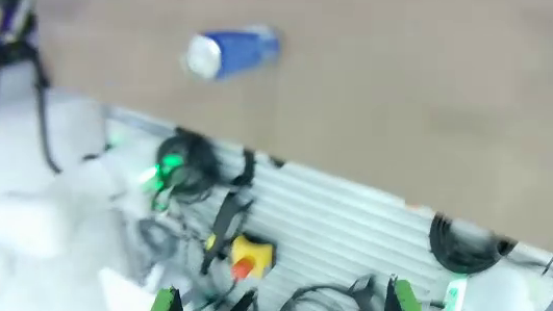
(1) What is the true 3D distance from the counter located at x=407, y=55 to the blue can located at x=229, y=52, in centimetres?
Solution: 19.8cm.
